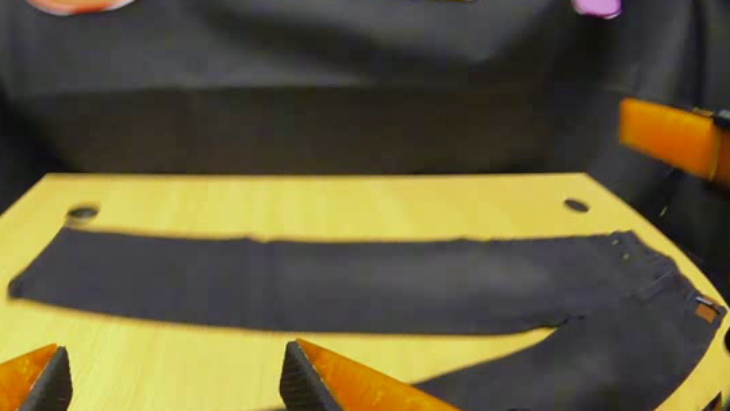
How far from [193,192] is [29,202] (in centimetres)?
24.9

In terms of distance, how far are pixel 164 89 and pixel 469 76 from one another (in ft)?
1.579

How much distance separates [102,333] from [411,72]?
22.46 inches

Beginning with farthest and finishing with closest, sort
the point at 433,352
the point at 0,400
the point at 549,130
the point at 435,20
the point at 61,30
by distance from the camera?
the point at 549,130 > the point at 435,20 > the point at 61,30 > the point at 433,352 > the point at 0,400

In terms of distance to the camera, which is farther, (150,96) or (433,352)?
(150,96)

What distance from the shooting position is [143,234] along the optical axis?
0.441m

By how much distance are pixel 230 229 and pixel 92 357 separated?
25.8 centimetres

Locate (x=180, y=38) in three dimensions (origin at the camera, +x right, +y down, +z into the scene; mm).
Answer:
(-238, -265, 514)

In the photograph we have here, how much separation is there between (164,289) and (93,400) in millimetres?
147

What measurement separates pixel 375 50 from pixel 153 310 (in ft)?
1.624

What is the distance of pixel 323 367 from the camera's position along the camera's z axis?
13.0cm

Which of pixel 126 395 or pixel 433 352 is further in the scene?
pixel 433 352

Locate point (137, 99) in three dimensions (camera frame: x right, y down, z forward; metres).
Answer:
(-0.317, -0.176, 0.536)

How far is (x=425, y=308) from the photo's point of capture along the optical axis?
0.410 metres

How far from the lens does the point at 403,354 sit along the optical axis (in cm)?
35.2

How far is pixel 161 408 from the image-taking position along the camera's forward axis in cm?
24.8

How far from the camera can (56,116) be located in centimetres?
51.1

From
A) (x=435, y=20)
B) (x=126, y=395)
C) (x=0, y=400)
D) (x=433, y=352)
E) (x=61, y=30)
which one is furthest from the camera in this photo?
(x=435, y=20)

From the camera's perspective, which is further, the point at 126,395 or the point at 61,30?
the point at 61,30

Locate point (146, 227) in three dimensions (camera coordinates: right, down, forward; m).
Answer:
(-0.258, 0.033, 0.467)

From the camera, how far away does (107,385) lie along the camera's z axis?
25.0cm

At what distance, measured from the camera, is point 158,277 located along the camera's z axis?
37.5 cm

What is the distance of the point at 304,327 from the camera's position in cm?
35.8
